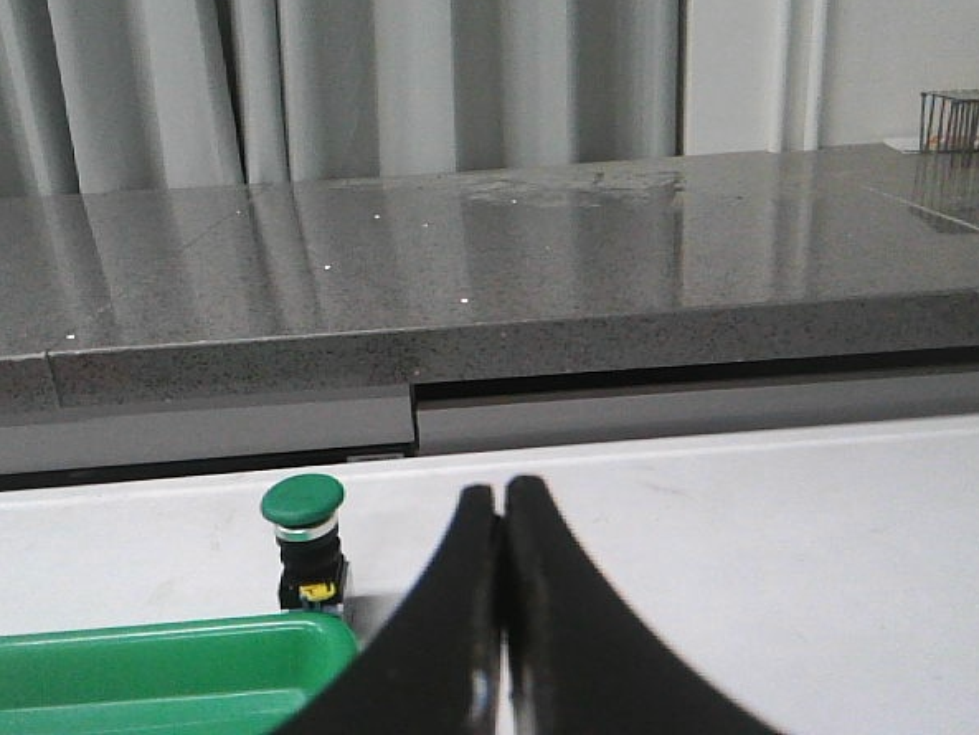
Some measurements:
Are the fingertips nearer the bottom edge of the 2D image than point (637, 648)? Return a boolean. False.
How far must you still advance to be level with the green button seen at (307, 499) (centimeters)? About 22.7 centimeters, forward only.
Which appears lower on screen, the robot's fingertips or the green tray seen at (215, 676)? The green tray seen at (215, 676) is lower in the image.
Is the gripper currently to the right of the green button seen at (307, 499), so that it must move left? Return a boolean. true
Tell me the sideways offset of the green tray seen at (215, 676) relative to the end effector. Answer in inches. My estimate is 5.2 inches left.
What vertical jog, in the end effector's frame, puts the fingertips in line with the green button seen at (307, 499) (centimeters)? Shift 14.0 centimeters down.
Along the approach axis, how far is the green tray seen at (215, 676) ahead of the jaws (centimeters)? Around 19.2 centimeters forward.
